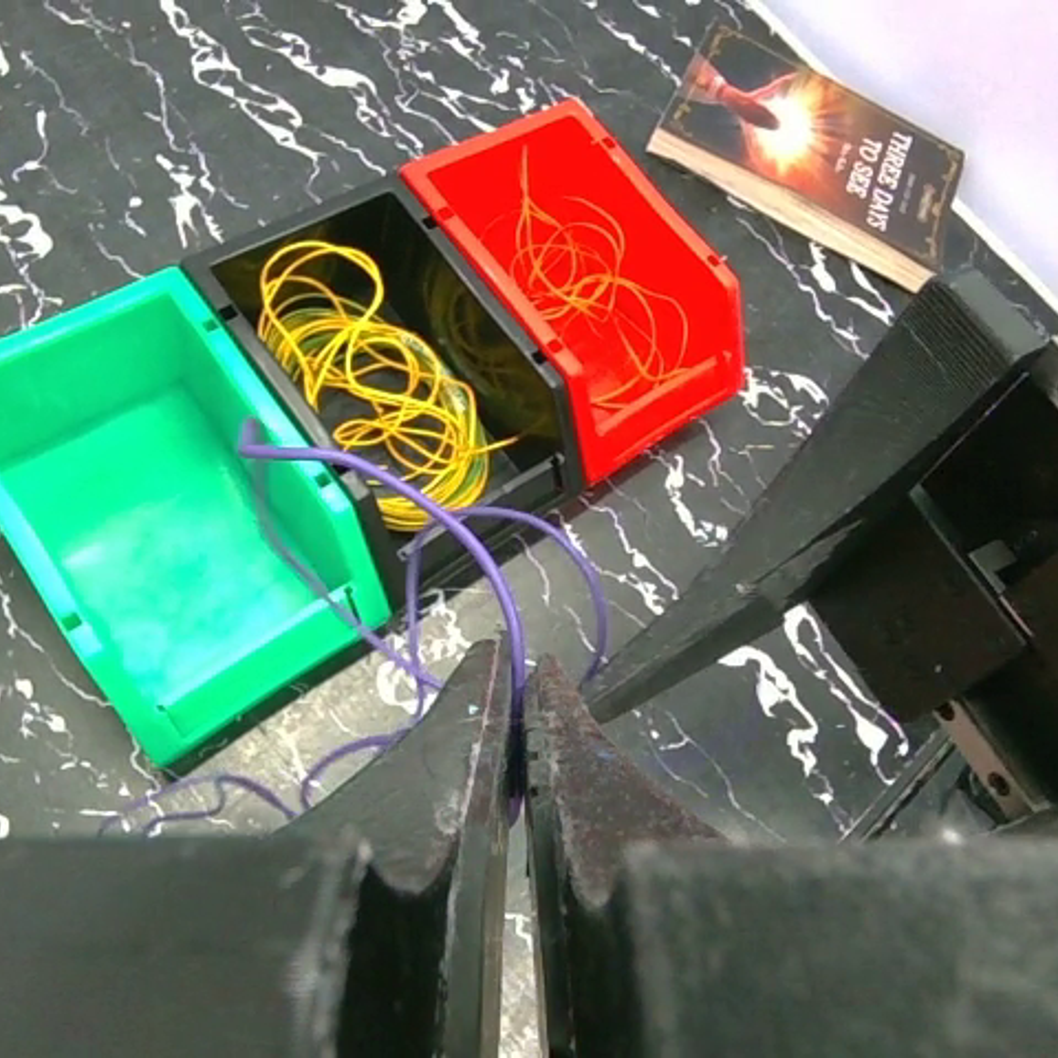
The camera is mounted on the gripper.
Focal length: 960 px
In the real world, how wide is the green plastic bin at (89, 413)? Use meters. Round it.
0.12 meters
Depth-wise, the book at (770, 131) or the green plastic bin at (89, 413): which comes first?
the green plastic bin
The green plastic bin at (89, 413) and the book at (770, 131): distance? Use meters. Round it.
0.47 meters
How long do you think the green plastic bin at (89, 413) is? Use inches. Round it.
7 inches
